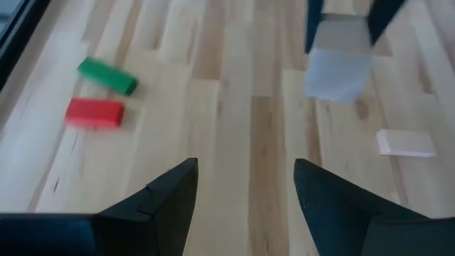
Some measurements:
Input: side-to-side offset of the green block @ column 114, row 78 from fingertips
Roughly is fine. Answer in a sentence.
Output: With respect to the gripper tips, the lateral displacement of the green block @ column 114, row 78 is 158 millimetres to the left.
Input: side-to-side offset of the red block @ column 92, row 113 from fingertips
Roughly is fine. Answer in a sentence.
Output: With respect to the gripper tips, the lateral displacement of the red block @ column 92, row 113 is 173 millimetres to the left.
Input: side-to-side offset of the natural wood block @ column 408, row 143 from fingertips
Roughly is fine. Answer in a sentence.
Output: With respect to the gripper tips, the lateral displacement of the natural wood block @ column 408, row 143 is 210 millimetres to the right.
